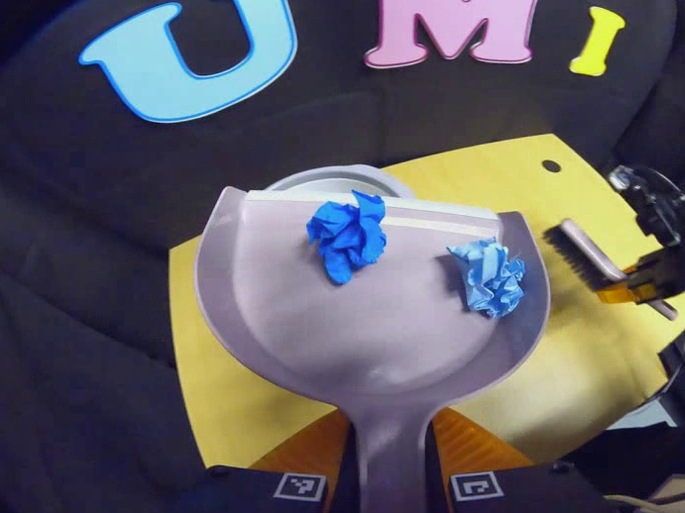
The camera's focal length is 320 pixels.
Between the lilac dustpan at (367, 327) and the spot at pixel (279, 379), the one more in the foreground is the spot at pixel (279, 379).
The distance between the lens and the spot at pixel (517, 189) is 20 inches.
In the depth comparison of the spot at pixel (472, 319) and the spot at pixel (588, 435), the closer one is the spot at pixel (472, 319).
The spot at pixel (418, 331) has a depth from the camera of 6 inches.
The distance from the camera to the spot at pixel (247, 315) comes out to 6 inches.
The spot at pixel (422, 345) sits 6 inches from the camera.
